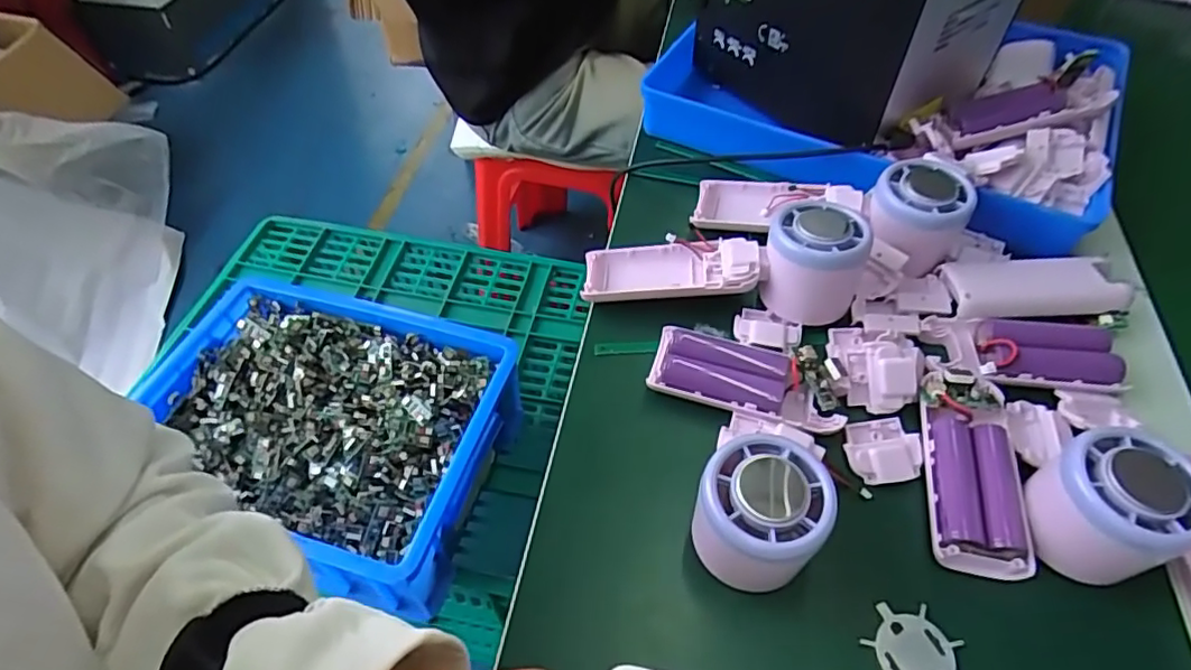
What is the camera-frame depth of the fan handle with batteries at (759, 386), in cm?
35.2
